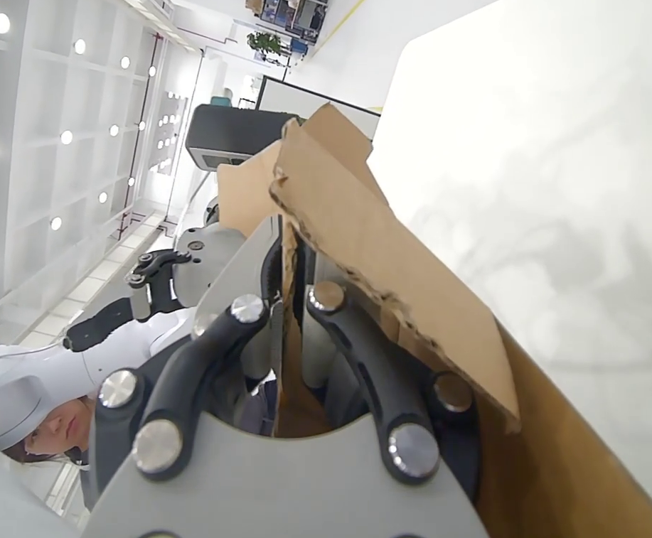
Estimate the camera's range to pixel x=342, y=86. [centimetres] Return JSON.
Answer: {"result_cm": 338.2}
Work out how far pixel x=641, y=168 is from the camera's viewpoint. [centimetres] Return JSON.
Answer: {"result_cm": 20.4}
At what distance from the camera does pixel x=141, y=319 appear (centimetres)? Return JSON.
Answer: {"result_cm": 22.1}
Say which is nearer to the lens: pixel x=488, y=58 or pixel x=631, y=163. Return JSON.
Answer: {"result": "pixel x=631, y=163"}
